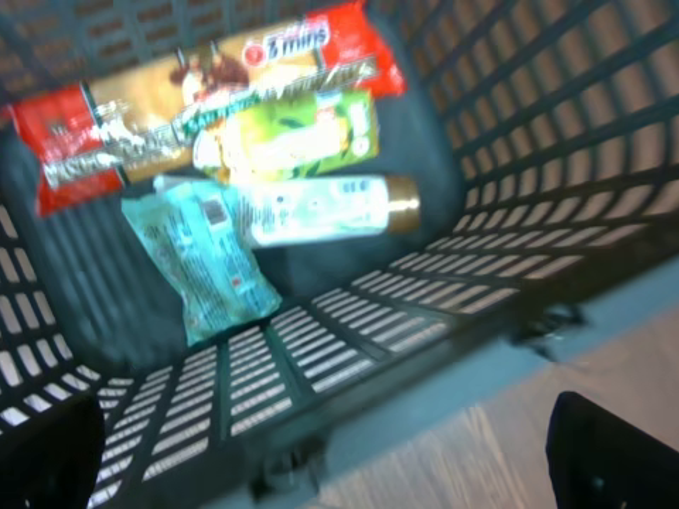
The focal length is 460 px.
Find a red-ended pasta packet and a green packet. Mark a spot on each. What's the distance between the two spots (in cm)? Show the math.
Red-ended pasta packet: at (111, 129), depth ≈ 33.1 cm
Green packet: at (180, 218), depth ≈ 32.1 cm
Difference across the image ≈ 8.5 cm
Depth difference = 33.1 - 32.1 = 1.0 cm
Distance = sqrt(difference across the image^2 + depth difference^2) = sqrt(8.5^2 + 1.0^2) = 8.6 cm
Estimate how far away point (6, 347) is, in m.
0.267
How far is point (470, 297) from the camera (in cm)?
20.3
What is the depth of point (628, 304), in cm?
15.6
